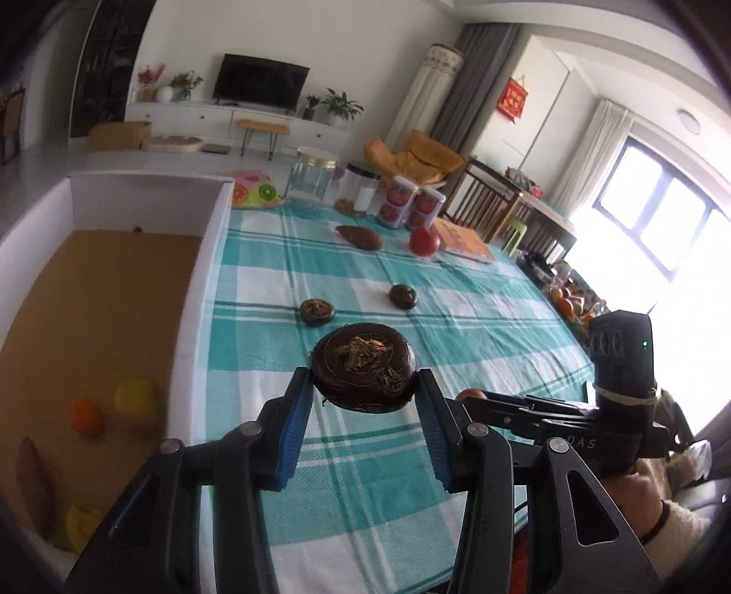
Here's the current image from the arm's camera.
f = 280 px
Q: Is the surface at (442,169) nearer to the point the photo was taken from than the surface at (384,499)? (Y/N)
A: N
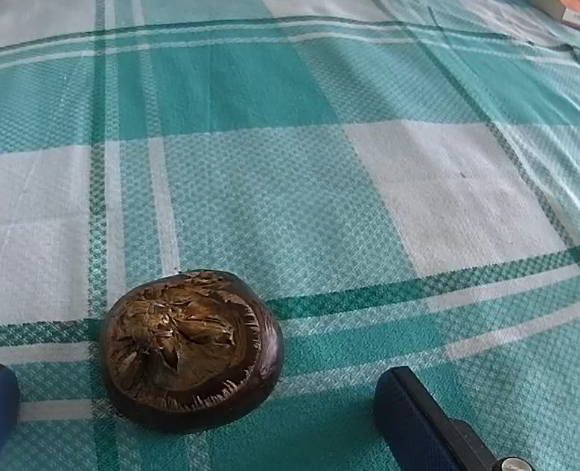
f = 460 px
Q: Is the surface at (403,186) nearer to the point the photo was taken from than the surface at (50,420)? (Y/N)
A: N
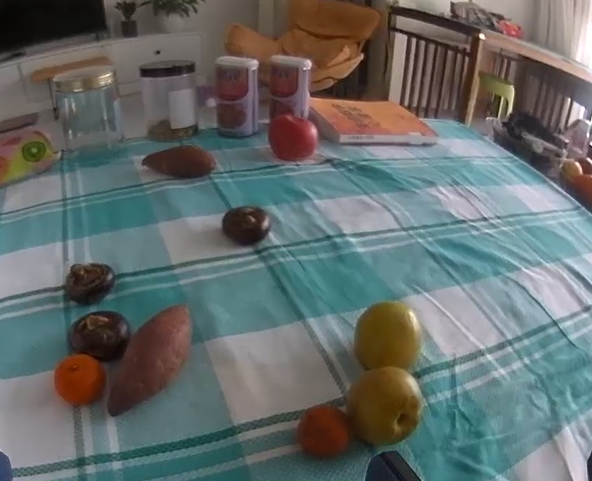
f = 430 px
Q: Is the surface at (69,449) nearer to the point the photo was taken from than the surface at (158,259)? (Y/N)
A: Y
